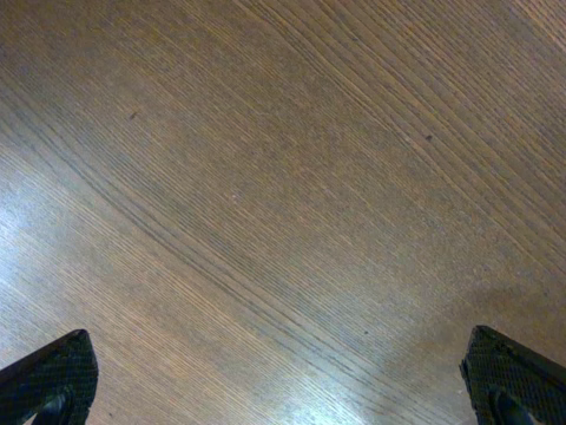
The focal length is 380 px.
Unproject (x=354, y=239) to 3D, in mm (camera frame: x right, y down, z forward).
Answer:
(50, 19, 269)

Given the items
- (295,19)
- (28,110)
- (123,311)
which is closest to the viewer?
(295,19)

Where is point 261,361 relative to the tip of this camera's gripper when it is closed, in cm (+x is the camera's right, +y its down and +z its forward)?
(-1.6, 8.2, 20.1)

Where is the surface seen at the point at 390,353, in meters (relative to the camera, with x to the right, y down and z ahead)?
(0.081, 0.106, 0.288)

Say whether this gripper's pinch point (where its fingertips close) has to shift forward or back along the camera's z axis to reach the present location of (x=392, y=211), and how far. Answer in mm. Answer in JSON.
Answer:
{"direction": "forward", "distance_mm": 168}

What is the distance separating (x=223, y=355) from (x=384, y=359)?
0.124 metres

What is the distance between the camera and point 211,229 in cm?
27.5

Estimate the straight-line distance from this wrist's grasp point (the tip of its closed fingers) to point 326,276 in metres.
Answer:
0.185

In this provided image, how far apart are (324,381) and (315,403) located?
0.021 meters

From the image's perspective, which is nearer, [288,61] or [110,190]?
[288,61]

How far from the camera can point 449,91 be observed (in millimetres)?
243

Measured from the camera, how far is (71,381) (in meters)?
0.084

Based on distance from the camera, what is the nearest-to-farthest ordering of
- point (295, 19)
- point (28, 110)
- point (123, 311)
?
point (295, 19)
point (28, 110)
point (123, 311)

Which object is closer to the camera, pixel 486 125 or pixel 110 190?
pixel 486 125

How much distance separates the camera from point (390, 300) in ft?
0.912

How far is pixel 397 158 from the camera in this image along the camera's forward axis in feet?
0.836

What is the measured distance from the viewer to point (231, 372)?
0.301 meters

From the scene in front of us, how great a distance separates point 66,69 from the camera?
0.256 metres

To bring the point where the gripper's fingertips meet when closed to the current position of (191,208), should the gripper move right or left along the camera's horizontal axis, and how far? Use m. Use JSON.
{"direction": "left", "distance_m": 0.064}

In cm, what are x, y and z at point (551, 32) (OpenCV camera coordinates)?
(16.4, -11.0, 23.2)

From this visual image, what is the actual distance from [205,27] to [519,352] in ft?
0.796

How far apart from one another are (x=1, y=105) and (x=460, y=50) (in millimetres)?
309

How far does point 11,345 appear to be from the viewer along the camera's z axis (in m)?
0.308

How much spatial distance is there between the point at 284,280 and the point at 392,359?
0.337 ft

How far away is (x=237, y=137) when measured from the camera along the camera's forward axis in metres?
0.258

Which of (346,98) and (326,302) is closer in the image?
(346,98)

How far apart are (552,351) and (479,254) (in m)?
0.097
